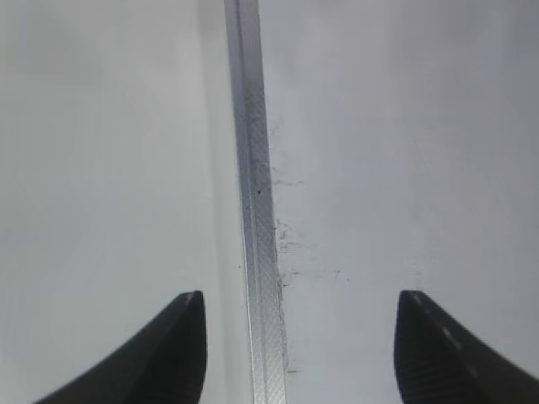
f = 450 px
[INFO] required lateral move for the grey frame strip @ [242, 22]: left
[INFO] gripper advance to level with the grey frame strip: 6.1 inches
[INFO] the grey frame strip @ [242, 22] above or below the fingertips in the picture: above
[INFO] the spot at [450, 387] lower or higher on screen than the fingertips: lower
